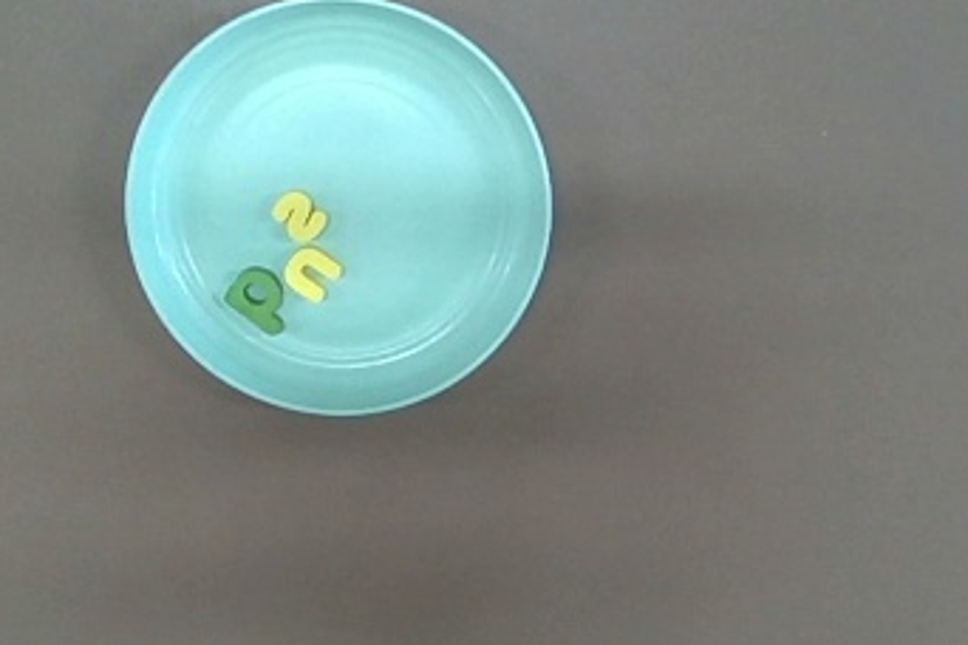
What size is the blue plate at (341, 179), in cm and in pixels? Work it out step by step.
Actual span ≈ 19.7 cm
Opposite edges: (188, 54), (489, 354)
Span in pixels = √((489 - 188)² + (354 - 54)²) = 425 px
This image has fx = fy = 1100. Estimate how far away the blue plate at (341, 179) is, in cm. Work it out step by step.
Distance = focal length × actual span / span in pixels = 1100 × 19.7 / 425 = 51.0 cm
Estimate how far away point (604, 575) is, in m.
0.59
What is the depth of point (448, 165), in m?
0.53
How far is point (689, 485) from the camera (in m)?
0.57
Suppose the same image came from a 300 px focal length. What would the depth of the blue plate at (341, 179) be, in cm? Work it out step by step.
Distance = focal length × actual span / span in pixels = 300 × 19.7 / 425 = 13.9 cm
